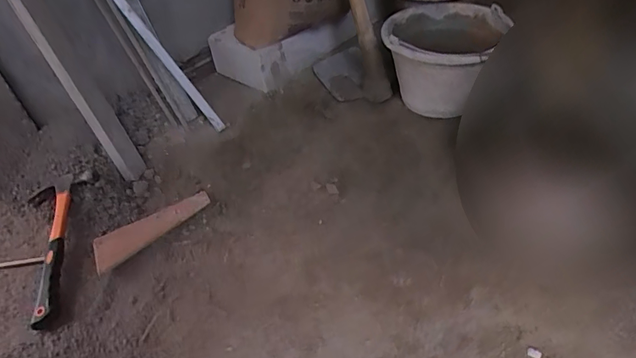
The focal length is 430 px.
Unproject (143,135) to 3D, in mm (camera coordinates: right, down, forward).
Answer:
(-398, -100, 986)

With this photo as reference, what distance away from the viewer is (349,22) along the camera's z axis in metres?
1.101

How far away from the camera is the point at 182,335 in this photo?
0.601 m

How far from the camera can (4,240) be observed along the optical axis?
0.782 meters

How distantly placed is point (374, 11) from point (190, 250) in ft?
2.648

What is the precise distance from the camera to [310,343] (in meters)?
0.581

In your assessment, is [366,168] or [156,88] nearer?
[366,168]

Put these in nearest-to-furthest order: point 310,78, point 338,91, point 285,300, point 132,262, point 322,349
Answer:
point 322,349 < point 285,300 < point 132,262 < point 338,91 < point 310,78

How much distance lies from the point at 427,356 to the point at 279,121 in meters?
0.545

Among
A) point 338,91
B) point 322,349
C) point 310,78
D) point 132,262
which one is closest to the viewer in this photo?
point 322,349

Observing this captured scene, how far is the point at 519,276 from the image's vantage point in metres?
0.627

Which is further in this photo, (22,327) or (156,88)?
(156,88)

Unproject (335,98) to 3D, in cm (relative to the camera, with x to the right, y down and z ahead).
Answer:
(4.0, -17.8, 95.8)

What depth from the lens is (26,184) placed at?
869 millimetres

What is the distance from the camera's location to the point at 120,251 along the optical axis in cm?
70.2

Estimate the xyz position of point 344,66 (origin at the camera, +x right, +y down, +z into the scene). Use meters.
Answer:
(0.070, -0.295, 1.127)

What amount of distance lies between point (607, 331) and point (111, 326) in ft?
2.203

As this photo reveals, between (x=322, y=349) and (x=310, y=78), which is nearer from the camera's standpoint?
(x=322, y=349)

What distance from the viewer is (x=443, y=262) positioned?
0.659 meters

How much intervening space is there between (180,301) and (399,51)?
1.869 ft

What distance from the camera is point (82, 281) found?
69.2 centimetres

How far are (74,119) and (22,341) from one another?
0.466 metres

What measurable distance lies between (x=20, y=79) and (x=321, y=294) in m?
0.792
